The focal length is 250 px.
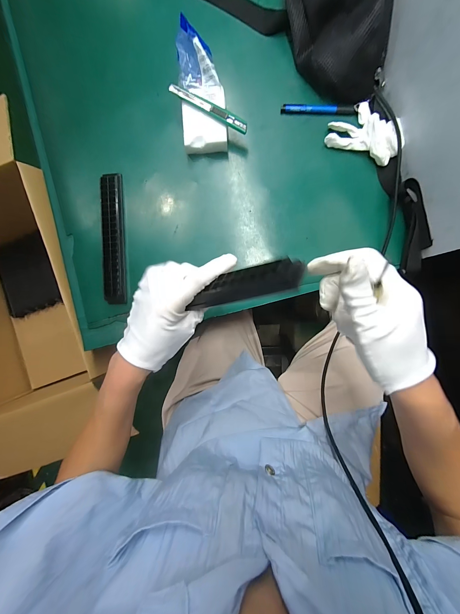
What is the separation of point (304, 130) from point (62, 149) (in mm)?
422

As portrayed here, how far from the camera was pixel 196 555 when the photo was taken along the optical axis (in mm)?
183

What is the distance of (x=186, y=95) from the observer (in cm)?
39.6

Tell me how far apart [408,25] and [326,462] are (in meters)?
0.59

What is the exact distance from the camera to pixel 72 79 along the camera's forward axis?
433 millimetres

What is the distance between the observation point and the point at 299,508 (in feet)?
0.75

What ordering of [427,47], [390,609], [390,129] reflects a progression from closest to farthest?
[390,609] < [427,47] < [390,129]

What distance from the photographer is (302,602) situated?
0.15m

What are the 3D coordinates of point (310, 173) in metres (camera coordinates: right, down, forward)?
(0.141, -0.233, 0.433)

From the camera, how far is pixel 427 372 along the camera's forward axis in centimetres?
19.9

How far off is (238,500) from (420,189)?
0.47 metres

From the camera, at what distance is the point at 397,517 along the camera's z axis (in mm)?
492

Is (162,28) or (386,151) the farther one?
(162,28)

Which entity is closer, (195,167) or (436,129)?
(436,129)

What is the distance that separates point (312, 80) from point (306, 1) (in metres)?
0.10

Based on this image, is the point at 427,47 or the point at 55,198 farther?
the point at 55,198

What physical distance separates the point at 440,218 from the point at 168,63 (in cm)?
51.2

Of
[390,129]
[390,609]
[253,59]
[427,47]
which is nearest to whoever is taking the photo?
[390,609]

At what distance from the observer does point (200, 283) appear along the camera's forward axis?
25.4 cm

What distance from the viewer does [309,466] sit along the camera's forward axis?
29.5cm

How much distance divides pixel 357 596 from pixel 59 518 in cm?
25.6

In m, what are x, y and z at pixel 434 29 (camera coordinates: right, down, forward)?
(0.245, -0.331, 0.297)

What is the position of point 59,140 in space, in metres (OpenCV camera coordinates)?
(-0.299, -0.292, 0.435)
